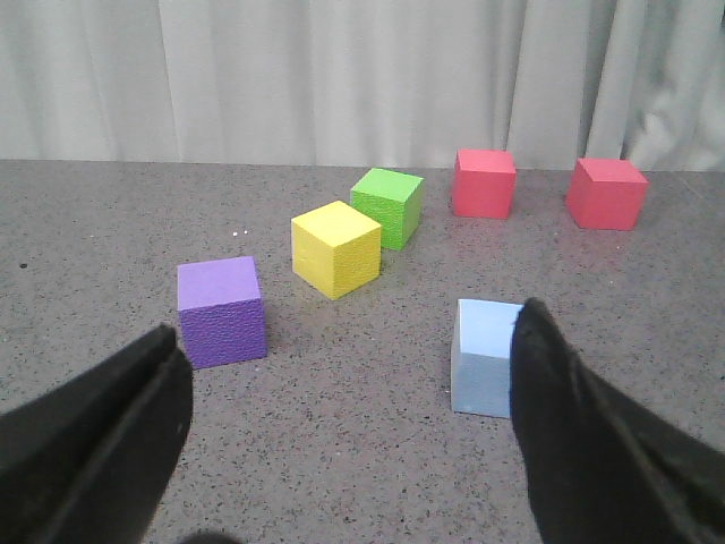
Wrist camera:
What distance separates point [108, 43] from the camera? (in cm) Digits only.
68.0
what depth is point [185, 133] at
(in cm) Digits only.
73.8
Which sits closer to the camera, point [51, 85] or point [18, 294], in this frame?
point [18, 294]
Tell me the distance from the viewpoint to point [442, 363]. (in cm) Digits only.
45.1
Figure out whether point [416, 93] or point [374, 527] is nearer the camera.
point [374, 527]
